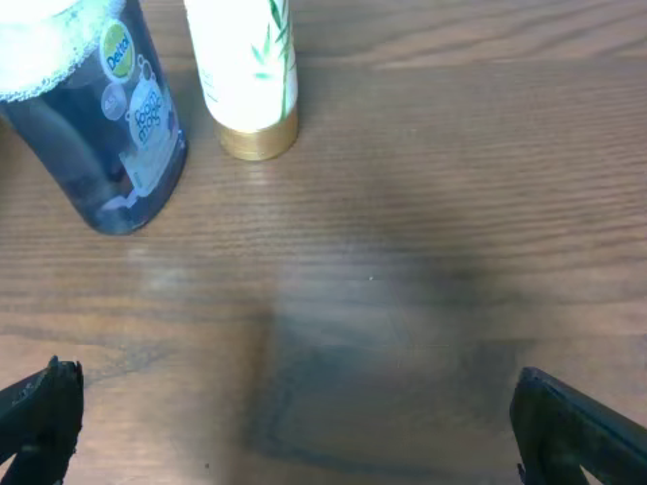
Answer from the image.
What's the depth to the bottle @ (61,68)? Roughly is fine. Use a full sentence. In camera coordinates, the bottle @ (61,68) has a depth of 151 millimetres.
For a straight-on approach to the bottle @ (61,68), what lateral and vertical repositioning does the gripper need first? Roughly is fine. Use a full sentence. Lining the jaws up with the bottle @ (61,68) requires a translation of 82 millimetres to the left and 63 millimetres up.
